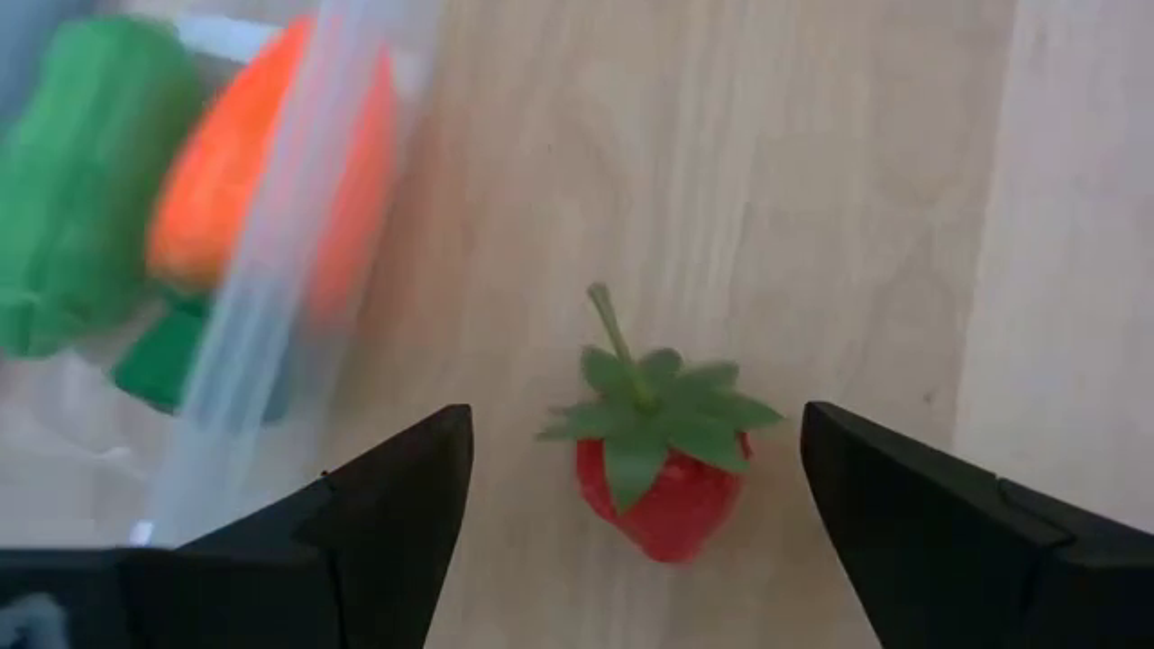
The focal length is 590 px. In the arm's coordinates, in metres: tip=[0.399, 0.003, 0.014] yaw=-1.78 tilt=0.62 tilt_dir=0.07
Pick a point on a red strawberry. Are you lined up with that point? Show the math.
Red strawberry: at (662, 471)
Where the gripper would land if lowered vertically: (637, 427)
Offset right in the picture ≈ 0.005 m
Offset up in the picture ≈ -0.008 m
Picture right, in the arm's axes = (cos(yaw), sin(yaw)) = (cos(-1.78), sin(-1.78)) = (-0.208, -0.978)
Picture up, in the arm's axes = (-sin(yaw), cos(yaw)) = (0.978, -0.208)
Move = offset right × picture right + offset up × picture up = 0.005 × (-0.208, -0.978) + (-0.008) × (0.978, -0.208) = (-0.009, -0.003) m
New position = tip + move = (0.399, 0.003) + (-0.009, -0.003) = (0.390, 0.000) m
Length of the move = √((-0.009)² + (-0.003)²) = 0.009 m
Lined up (within 0.02 m)? 0.009 < 0.02, so yes
